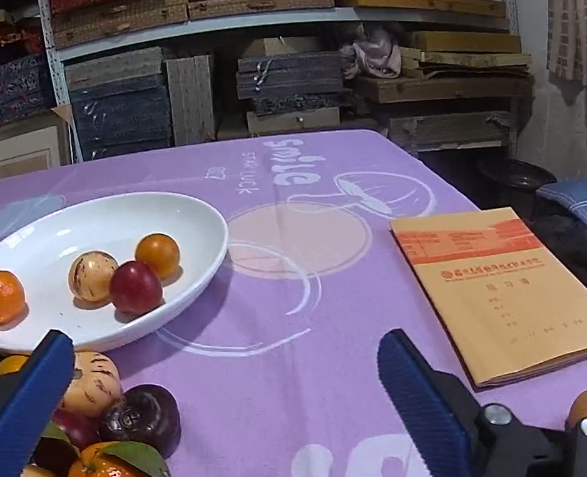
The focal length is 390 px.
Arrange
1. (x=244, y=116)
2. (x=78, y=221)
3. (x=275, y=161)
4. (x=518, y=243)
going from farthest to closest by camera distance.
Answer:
1. (x=244, y=116)
2. (x=275, y=161)
3. (x=78, y=221)
4. (x=518, y=243)

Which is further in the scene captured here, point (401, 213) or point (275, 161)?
point (275, 161)

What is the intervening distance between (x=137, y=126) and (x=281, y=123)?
55.5 centimetres

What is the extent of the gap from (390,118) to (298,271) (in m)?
1.18

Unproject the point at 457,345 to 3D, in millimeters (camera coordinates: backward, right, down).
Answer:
(-235, 112, 71)

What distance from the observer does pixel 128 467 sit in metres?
0.13

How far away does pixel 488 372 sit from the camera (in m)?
0.21

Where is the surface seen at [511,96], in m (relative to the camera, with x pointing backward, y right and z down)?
(-1.322, 0.923, -0.561)

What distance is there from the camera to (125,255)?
0.35 m

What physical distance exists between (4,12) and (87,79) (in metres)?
0.63

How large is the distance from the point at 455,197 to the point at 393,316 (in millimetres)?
250

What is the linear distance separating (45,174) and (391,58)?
1315mm

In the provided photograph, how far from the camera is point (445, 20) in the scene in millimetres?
1255

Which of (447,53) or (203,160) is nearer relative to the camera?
(203,160)

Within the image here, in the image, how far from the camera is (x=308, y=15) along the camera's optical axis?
1225mm

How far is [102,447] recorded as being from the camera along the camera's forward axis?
0.14m

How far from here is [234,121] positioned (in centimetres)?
147.6

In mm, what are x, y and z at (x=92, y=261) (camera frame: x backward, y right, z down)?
(-272, -156, 19)

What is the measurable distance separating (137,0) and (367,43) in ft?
2.92

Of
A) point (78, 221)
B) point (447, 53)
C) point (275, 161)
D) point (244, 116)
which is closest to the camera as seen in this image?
point (78, 221)

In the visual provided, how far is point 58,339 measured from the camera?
90 mm

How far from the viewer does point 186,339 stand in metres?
0.26

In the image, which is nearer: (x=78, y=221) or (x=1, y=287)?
(x=1, y=287)
